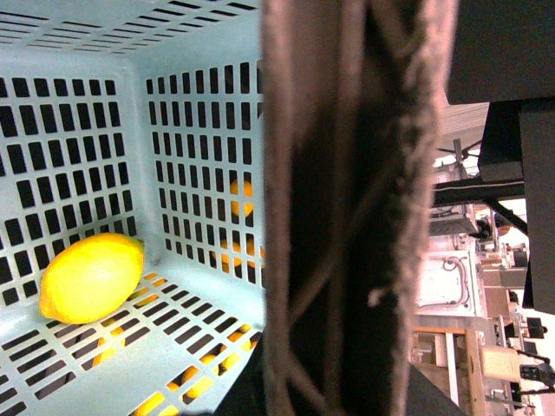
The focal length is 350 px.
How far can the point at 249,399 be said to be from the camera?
5.0 centimetres

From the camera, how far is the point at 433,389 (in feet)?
0.178

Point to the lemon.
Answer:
(91, 277)
